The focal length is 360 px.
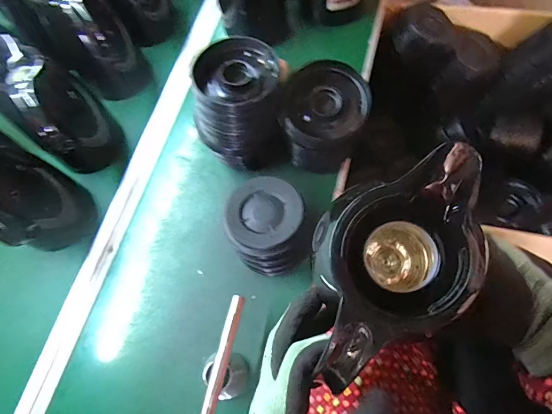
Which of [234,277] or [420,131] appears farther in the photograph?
[420,131]

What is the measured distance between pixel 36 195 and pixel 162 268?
8.53 inches

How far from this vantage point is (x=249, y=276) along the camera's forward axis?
0.56 meters

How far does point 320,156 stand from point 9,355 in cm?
88.2

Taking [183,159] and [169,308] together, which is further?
[183,159]

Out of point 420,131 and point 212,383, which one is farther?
point 420,131

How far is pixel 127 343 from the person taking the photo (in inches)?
21.57

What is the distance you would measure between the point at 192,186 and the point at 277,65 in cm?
25.2

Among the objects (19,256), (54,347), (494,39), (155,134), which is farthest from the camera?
(19,256)

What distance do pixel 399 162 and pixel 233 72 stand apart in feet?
1.80

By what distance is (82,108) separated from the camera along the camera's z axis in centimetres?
59.7

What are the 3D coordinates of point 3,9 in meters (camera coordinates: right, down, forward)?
(-0.492, -0.356, 0.658)

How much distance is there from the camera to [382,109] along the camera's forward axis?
0.89 meters

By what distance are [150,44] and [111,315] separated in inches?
20.91

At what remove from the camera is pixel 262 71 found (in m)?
0.52

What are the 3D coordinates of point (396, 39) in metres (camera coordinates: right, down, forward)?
(0.245, -0.341, 0.743)

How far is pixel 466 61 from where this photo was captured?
2.561 ft

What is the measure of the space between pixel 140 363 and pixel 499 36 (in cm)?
94.1

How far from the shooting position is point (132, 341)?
1.800 feet

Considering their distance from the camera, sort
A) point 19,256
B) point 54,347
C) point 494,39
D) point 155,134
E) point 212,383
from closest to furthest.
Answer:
point 212,383
point 54,347
point 155,134
point 494,39
point 19,256

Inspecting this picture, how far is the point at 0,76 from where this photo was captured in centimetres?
52.0

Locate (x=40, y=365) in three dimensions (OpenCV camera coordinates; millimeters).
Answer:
(-348, 235, 540)

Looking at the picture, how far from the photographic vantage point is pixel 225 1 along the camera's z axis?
2.216 feet
